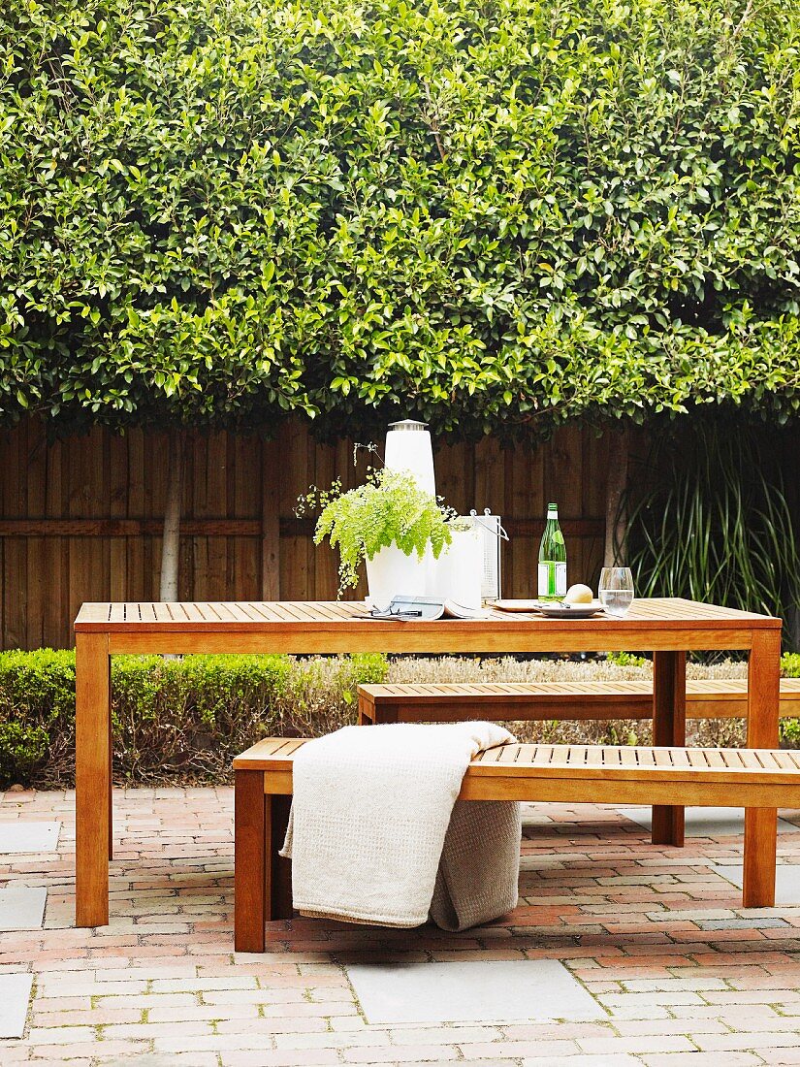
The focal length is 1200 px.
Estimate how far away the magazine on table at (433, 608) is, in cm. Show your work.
Endpoints: (367, 607), (486, 612)
True span ≈ 35.6 cm
Apparent span = √((486 − 367)² + (612 − 607)²) = 119 px
Depth = focal length × true span ÷ apparent span = 1200 × 35.6 ÷ 119 = 359.0 cm
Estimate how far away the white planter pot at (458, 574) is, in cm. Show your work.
Endpoints: (470, 529), (469, 609)
True span ≈ 25.2 cm
Apparent span = √((470 − 469)² + (609 − 529)²) = 80 px
Depth = focal length × true span ÷ apparent span = 1200 × 25.2 ÷ 80 = 378.0 cm
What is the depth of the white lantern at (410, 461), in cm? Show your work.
Endpoints: (415, 420), (420, 490)
True span ≈ 22.2 cm
Apparent span = √((420 − 415)² + (490 − 420)²) = 70 px
Depth = focal length × true span ÷ apparent span = 1200 × 22.2 ÷ 70 = 380.6 cm
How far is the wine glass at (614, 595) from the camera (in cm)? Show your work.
Endpoints: (616, 566), (616, 617)
True span ≈ 16.1 cm
Apparent span = 617 − 566 = 51 px
Depth = focal length × true span ÷ apparent span = 1200 × 16.1 ÷ 51 = 378.8 cm
